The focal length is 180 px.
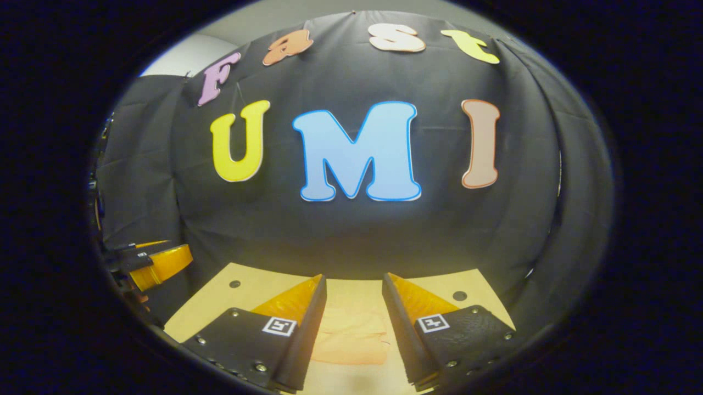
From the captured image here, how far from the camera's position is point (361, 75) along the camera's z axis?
0.38m

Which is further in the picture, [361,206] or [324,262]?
[324,262]

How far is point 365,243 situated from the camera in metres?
0.54

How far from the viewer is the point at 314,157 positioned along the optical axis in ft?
1.53

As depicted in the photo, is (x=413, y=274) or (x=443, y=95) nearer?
(x=443, y=95)

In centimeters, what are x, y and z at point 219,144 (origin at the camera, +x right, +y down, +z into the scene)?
(-49.6, -24.5, 48.6)

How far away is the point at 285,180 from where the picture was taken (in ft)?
1.64

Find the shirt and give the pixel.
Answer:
(352, 340)

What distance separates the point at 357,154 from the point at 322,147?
0.332 feet

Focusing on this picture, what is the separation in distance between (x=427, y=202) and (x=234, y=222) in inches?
27.00

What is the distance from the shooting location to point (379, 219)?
1.643 ft

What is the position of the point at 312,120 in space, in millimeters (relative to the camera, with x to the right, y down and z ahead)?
(-113, -260, 436)

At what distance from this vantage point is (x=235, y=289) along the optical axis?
487 mm

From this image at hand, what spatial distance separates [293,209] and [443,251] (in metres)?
0.52

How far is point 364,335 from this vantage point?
0.34m

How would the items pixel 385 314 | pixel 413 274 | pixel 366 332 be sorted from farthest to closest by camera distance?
pixel 413 274 → pixel 385 314 → pixel 366 332

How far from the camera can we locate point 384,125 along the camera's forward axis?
41.8cm

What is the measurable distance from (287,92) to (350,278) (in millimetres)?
756
